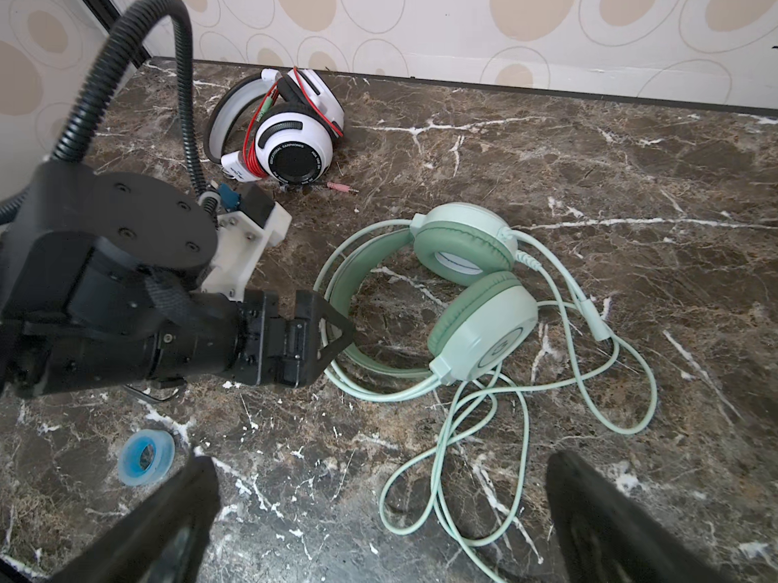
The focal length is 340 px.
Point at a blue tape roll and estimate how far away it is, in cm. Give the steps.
Location: (145, 457)
Edges: (119, 457), (172, 459)
Apparent size = sqrt((172 - 119)^2 + (459 - 457)^2) = 53 px
Physical size: about 5.4 cm
Depth = focal length * physical size / apparent size = 340 * 5.4 / 53 = 34.6 cm
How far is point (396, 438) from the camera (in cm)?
33.3
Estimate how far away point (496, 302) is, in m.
0.273
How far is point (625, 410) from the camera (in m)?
0.313
